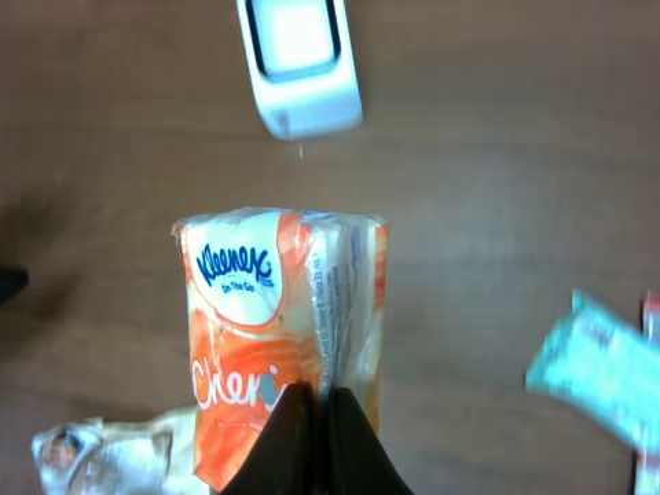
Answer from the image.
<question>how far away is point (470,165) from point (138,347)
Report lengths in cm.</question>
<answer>35.8 centimeters</answer>
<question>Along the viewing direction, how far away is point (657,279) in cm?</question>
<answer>35.8 centimeters</answer>
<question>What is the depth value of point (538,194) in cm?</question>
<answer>38.7 centimeters</answer>
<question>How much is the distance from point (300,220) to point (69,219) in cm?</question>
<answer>45.9 centimeters</answer>
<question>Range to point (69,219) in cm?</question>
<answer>47.0 centimeters</answer>
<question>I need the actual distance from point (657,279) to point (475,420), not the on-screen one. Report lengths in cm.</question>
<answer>18.5 centimeters</answer>
